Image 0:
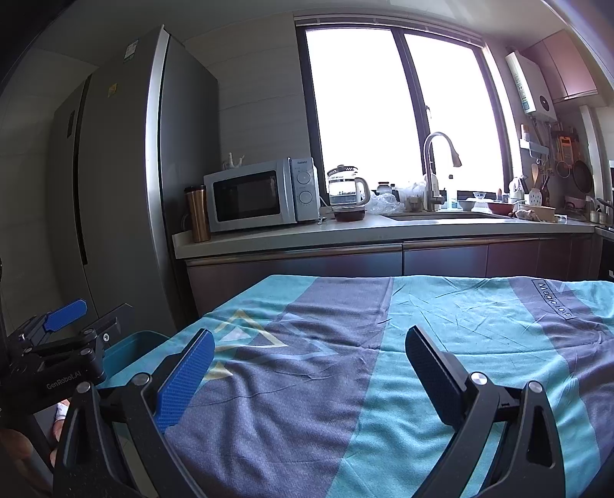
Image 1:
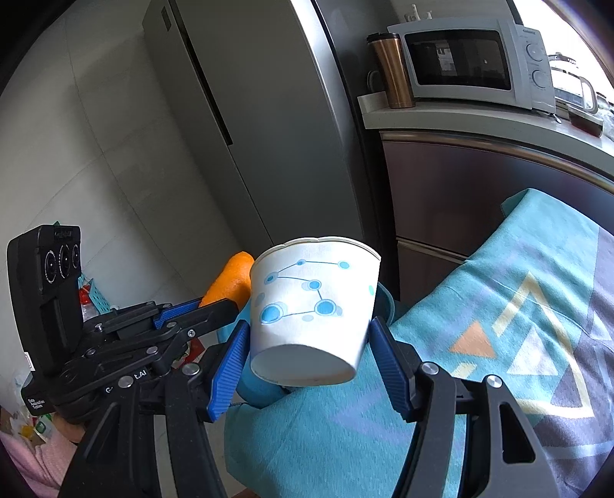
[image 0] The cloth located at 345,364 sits 0.246 m from the camera.
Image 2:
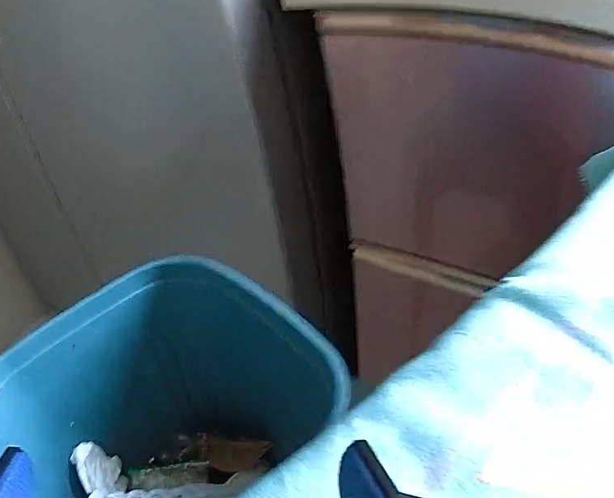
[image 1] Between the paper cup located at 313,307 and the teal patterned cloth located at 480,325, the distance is 0.129 m.
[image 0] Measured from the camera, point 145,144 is 0.551 m away.
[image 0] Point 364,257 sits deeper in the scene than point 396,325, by 0.379 m.
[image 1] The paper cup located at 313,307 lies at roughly 0.104 m from the camera.
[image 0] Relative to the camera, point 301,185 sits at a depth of 0.841 m.
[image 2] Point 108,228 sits 0.861 m from the camera.
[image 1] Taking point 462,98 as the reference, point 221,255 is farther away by 0.966 m.
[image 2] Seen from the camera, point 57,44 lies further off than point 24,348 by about 0.333 m.
